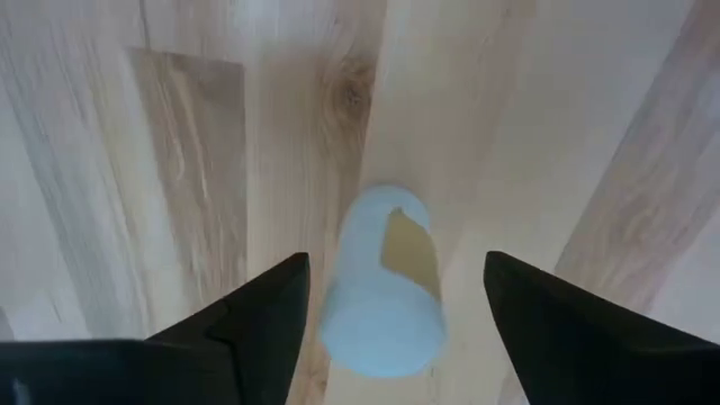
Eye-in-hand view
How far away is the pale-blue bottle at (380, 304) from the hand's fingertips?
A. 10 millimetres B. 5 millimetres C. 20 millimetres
C
